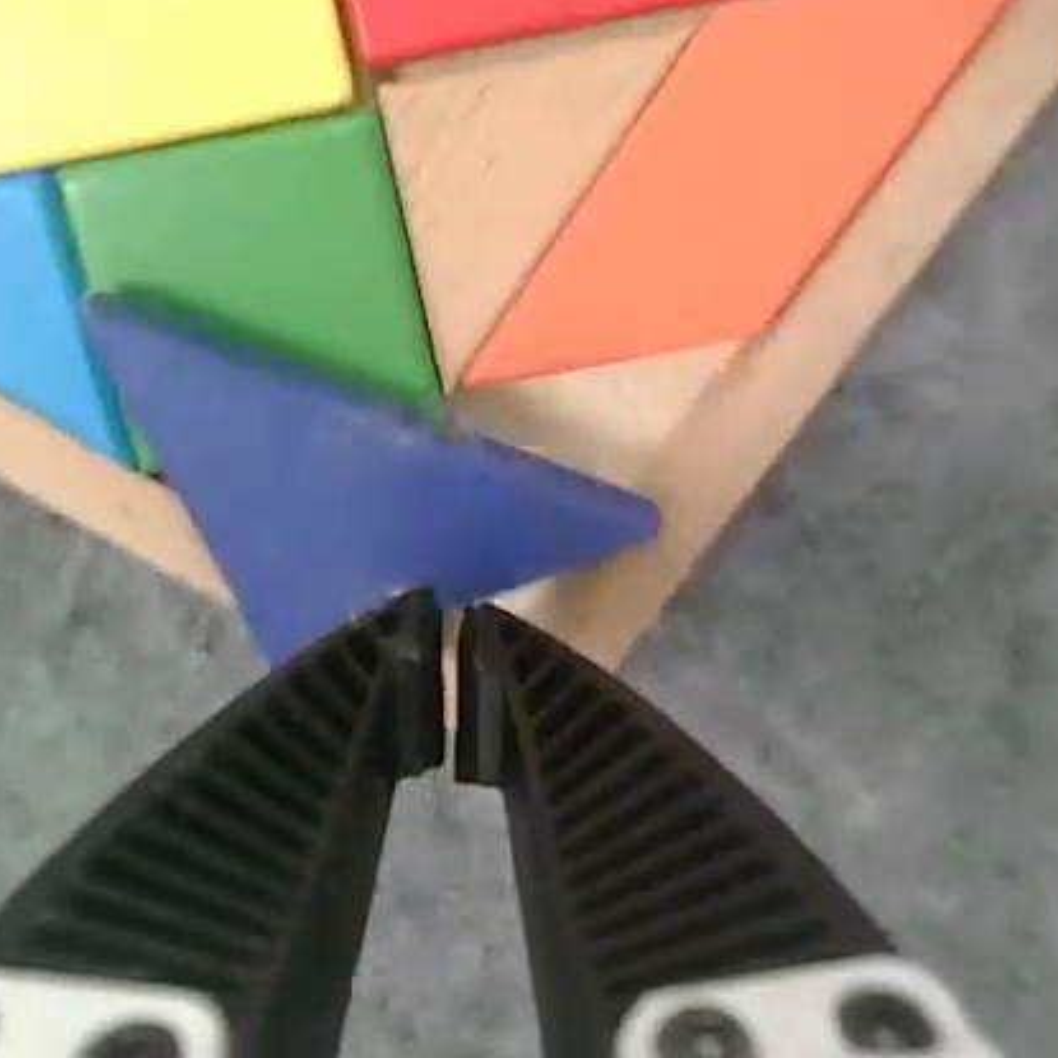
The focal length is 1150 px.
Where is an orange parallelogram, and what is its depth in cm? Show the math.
Position in the image: (758, 169)
Edges: (648, 100), (836, 236)
Span in pixels = √((836 − 648)² + (236 − 100)²) = 232 px
True span ≈ 2.7 cm
Depth = focal length × true span / span in pixels = 1150 × 2.7 / 232 = 13.4 cm
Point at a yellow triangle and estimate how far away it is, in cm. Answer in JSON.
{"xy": [59, 14], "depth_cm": 12.3}
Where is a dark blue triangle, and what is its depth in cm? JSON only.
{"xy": [350, 485], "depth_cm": 13.6}
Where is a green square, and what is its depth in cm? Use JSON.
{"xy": [248, 256], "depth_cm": 13.3}
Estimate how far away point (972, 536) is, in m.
0.156
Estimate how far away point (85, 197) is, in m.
0.130
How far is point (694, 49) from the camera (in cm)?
12.7
